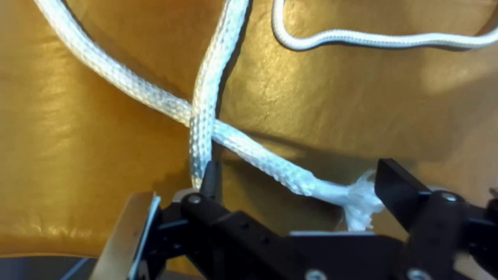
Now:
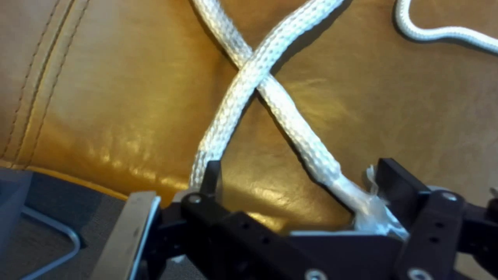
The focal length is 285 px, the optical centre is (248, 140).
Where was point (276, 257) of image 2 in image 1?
on the gripper
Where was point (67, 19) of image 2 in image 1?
out of view
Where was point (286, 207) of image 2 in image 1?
hidden
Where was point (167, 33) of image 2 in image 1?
[55, 99]
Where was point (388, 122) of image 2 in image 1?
[288, 136]
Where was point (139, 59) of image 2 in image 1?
[37, 133]
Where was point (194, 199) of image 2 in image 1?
on the gripper
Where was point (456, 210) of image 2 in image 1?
on the gripper
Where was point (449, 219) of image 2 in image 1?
on the gripper
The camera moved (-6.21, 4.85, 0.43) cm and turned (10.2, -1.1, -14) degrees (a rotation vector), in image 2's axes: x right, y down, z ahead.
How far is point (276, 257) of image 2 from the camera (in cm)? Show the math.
Same point in image 1: it moves with the camera, so can't triangulate
Depth by eye ≈ 7.5 cm
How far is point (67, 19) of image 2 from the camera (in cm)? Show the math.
Same point in image 1: out of view, so can't triangulate
Depth by eye ≈ 18.1 cm
